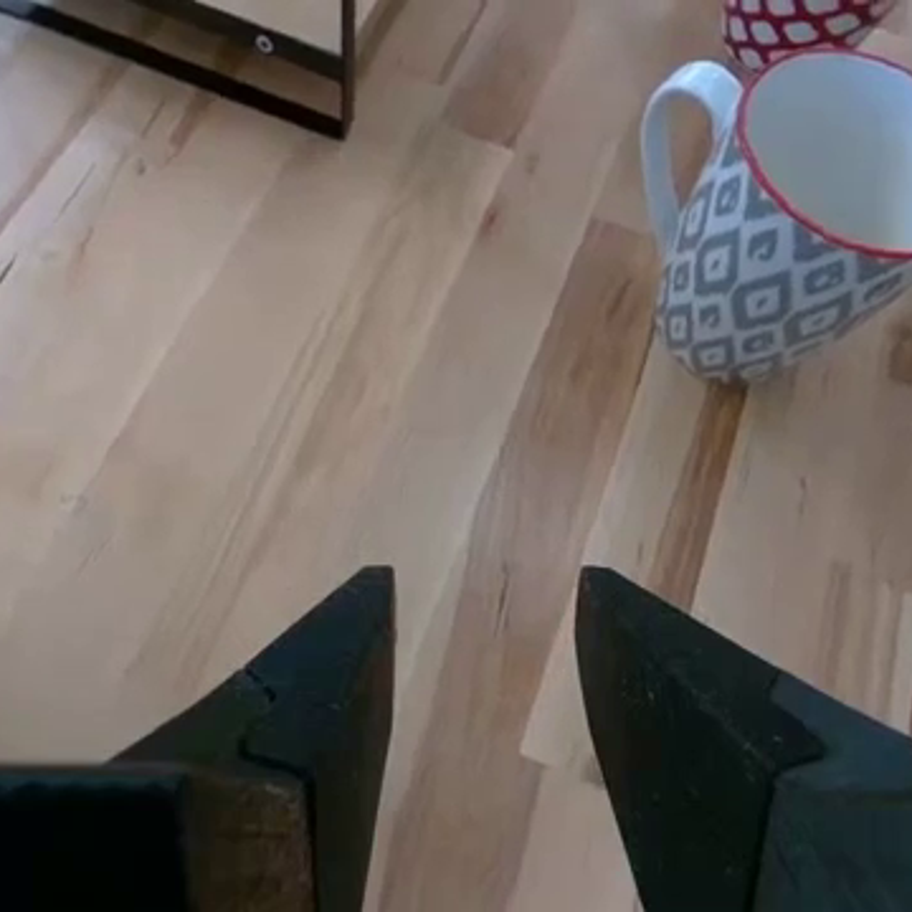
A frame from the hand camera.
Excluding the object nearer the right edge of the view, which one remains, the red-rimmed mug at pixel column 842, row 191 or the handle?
the handle
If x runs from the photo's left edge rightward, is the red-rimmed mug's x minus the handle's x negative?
no
